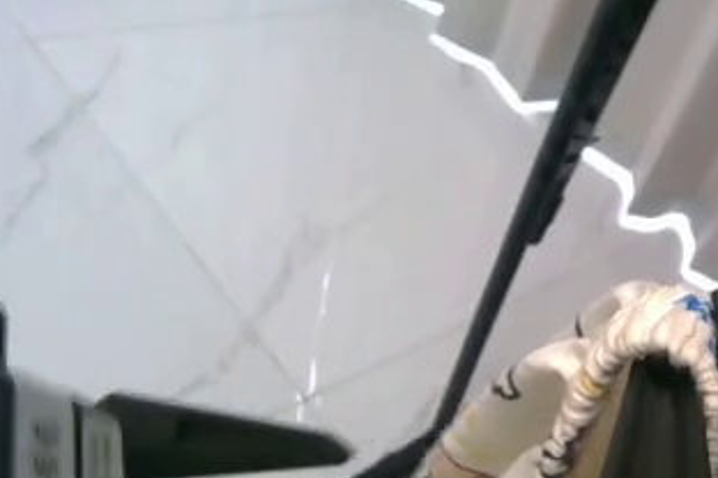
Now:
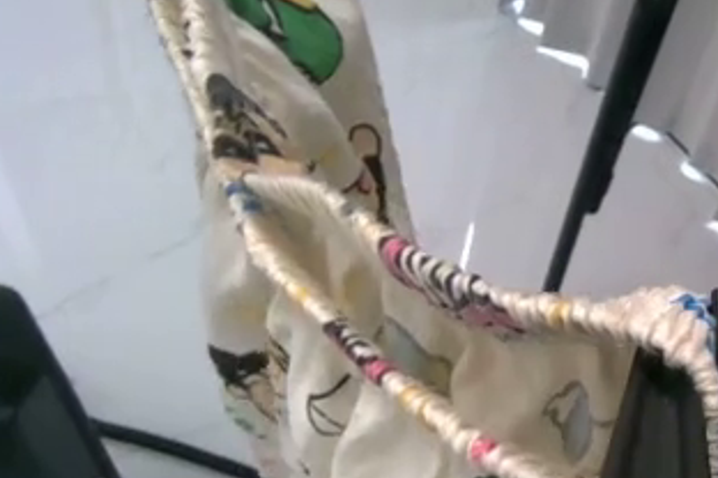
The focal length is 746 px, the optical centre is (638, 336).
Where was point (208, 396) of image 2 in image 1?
out of view
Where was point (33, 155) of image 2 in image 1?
out of view
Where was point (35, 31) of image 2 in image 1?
out of view
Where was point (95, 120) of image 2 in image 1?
out of view
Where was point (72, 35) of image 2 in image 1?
out of view
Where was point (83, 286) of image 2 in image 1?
out of view
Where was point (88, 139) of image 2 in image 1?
out of view
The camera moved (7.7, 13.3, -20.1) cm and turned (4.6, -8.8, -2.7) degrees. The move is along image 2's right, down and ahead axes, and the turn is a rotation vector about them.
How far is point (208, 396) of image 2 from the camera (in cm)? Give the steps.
Same point in image 1: out of view, so can't triangulate
Depth ≈ 114.1 cm
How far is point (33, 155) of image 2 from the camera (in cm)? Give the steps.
Same point in image 1: out of view, so can't triangulate
Depth ≈ 131.4 cm
